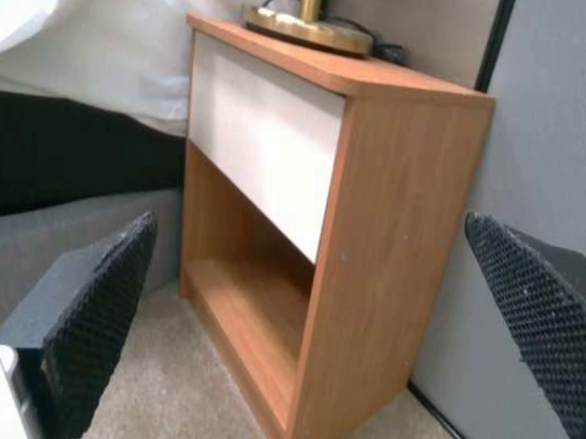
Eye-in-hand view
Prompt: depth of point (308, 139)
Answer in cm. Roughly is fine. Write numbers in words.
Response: thirty-seven centimetres

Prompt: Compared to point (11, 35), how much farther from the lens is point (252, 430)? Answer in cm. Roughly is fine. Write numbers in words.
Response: twenty-one centimetres

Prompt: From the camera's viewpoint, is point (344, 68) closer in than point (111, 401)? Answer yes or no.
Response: yes

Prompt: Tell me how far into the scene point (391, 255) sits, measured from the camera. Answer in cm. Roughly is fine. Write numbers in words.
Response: forty-three centimetres

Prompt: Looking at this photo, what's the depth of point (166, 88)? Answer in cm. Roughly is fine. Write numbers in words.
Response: fifty-three centimetres

